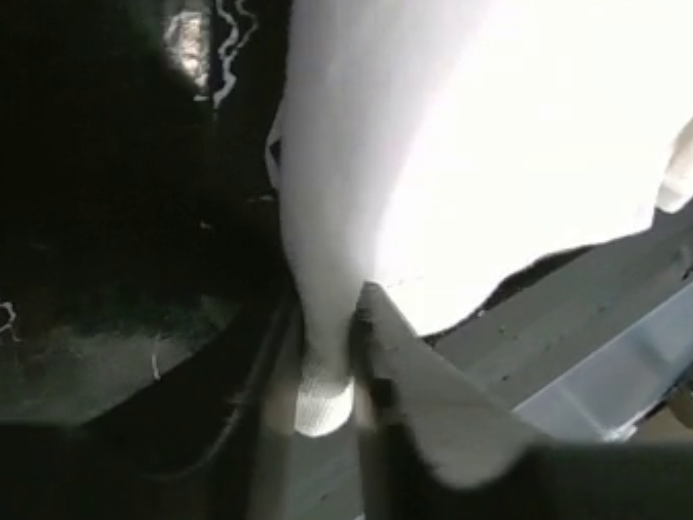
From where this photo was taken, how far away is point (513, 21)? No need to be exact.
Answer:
Approximately 12 cm.
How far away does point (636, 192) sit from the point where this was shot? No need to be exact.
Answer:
Point (636, 192) sits about 21 cm away.
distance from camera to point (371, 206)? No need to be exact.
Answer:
Point (371, 206) sits about 12 cm away.
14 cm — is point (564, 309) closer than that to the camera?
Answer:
no
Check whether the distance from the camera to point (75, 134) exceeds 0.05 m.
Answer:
yes
